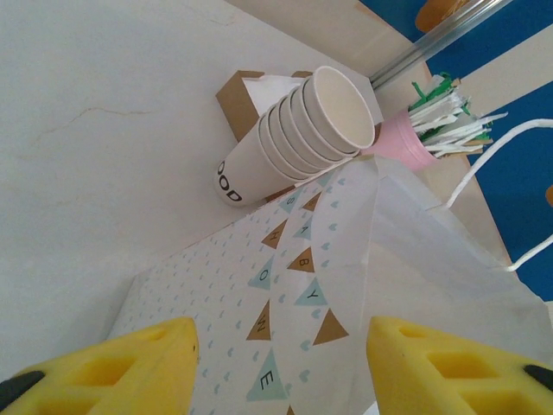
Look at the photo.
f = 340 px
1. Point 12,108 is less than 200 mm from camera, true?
No.
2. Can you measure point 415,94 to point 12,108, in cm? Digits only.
86.4
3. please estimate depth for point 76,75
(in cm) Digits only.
35.8
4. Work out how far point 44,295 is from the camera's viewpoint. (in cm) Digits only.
26.9
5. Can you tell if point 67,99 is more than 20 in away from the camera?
No.
